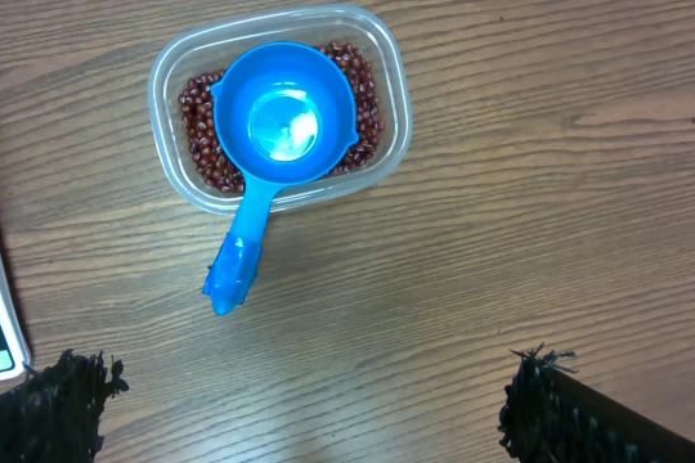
**Question:** How far into the scene is the tub seen at (385, 124), counting from the camera?
**Answer:** 270 millimeters

**Question:** What lateral correction lines the TCP up with the tub seen at (385, 124)?
**Answer:** Right 46 millimeters

**Question:** How far is the tub seen at (385, 124) from the tool's pointing line, up or down, in the wrist camera image?
**Answer:** Up 21 millimeters

